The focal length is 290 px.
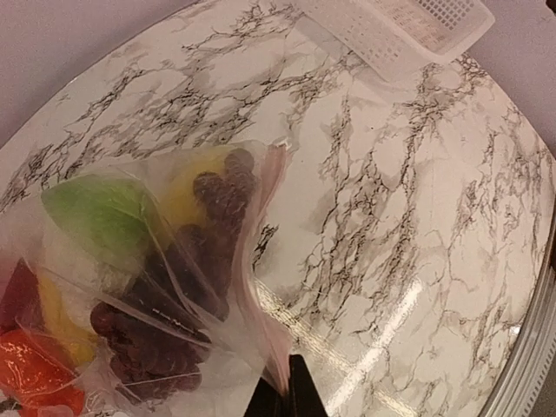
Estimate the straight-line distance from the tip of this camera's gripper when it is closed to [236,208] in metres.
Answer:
0.195

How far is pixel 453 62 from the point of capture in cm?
43.9

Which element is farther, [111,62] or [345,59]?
[345,59]

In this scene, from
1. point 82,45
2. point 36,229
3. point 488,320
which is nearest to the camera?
point 36,229

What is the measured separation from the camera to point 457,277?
0.319 m

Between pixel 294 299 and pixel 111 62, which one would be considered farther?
pixel 111 62

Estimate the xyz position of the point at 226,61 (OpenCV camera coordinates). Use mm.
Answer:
(-72, -193, 331)

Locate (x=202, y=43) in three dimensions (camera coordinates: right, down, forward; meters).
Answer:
(-0.106, -0.224, 0.332)

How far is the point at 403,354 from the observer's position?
28.1 centimetres

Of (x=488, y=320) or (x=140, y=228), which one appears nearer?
(x=140, y=228)

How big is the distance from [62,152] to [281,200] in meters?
0.257

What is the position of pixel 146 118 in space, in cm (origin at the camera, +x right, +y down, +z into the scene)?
(-15.3, -10.7, 29.1)

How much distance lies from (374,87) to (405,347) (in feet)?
1.099

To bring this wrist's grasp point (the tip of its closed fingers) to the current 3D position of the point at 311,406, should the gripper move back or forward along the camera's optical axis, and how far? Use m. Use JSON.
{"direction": "back", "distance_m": 0.031}

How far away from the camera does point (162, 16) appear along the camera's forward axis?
0.341 metres

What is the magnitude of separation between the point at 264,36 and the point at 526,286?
21.52 inches

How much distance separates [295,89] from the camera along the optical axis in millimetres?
339

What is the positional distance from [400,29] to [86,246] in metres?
0.394

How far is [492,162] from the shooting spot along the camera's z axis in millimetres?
389

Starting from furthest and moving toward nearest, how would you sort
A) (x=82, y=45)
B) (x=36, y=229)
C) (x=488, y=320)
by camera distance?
(x=488, y=320)
(x=82, y=45)
(x=36, y=229)

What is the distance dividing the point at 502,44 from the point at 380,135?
426 mm

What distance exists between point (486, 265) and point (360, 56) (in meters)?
0.342

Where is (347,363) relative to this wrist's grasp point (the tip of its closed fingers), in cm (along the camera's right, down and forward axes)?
(6.4, 9.8, 17.4)

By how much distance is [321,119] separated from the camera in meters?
0.334

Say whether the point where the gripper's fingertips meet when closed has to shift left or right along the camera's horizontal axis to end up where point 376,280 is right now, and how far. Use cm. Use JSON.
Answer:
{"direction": "right", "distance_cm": 9.8}

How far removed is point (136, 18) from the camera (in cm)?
31.3

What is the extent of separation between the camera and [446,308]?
30.5 cm
